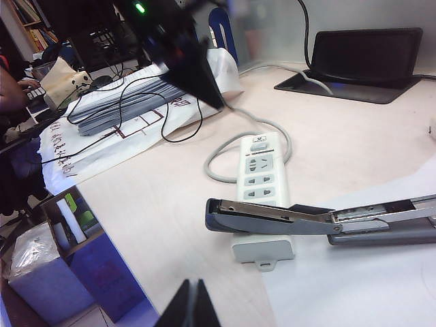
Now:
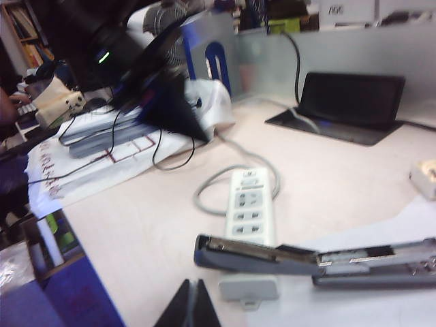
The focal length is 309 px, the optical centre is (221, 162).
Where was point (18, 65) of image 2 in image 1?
[23, 51]
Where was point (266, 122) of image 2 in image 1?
[275, 88]
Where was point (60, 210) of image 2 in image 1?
[75, 187]
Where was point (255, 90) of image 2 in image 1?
[262, 56]
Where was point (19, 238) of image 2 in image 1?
[42, 219]
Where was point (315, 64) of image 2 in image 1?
[324, 23]
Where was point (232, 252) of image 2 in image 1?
[243, 214]
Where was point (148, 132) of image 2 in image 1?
[156, 106]
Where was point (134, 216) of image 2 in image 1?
[146, 189]
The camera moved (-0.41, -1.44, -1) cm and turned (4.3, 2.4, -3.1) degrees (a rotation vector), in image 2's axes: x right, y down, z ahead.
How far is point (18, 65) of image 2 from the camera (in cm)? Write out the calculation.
Match in image 1: (23, 51)
Lens distortion: small
Corrected for the turn = (23, 51) rotated by (-4.3, -2.4, 3.1) degrees = (15, 63)
Parallax in x = 15 − 18 = -3 px, too small to triangulate
Depth by eye ≈ 227.8 cm
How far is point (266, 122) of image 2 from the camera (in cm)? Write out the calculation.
Match in image 1: (275, 88)
Lens distortion: small
Corrected for the turn = (275, 88) rotated by (-4.3, -2.4, 3.1) degrees = (264, 115)
Parallax in y = 115 − 122 = -7 px, too small to triangulate
Depth by eye ≈ 73.4 cm
